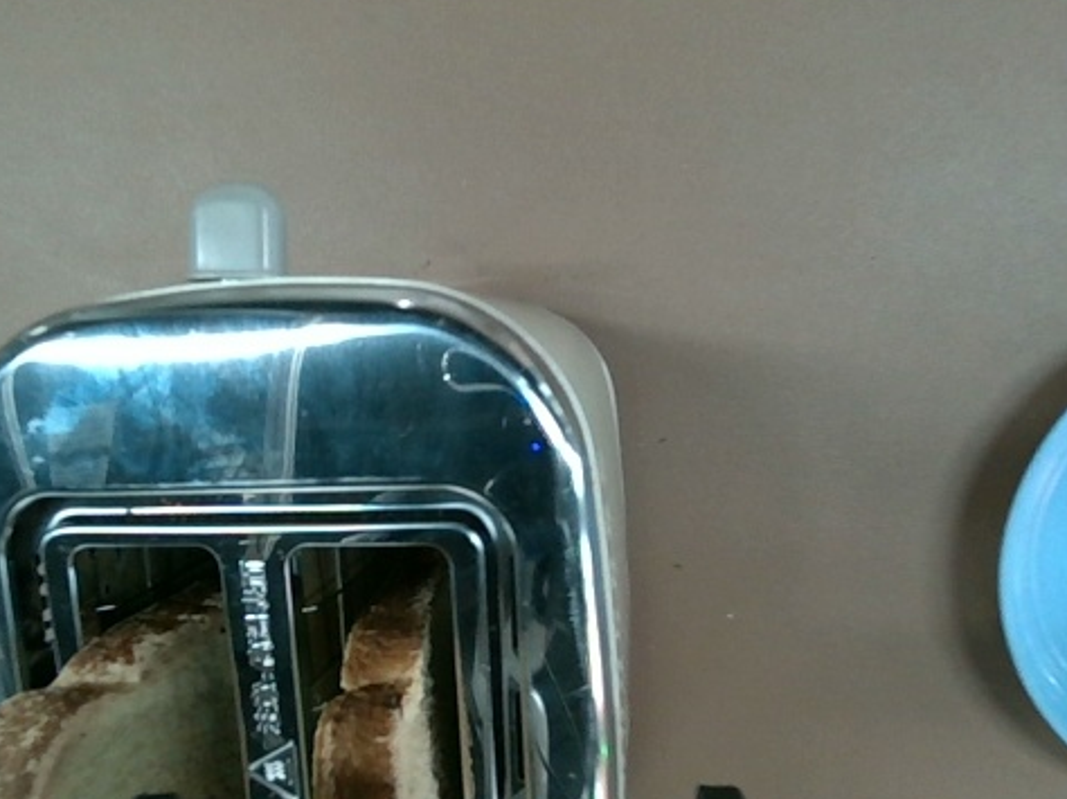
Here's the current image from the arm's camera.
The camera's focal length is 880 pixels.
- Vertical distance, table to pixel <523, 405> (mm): 184
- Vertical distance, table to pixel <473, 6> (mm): 0
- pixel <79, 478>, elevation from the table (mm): 183
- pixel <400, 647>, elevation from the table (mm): 185
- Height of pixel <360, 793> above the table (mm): 208
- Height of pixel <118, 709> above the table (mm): 196
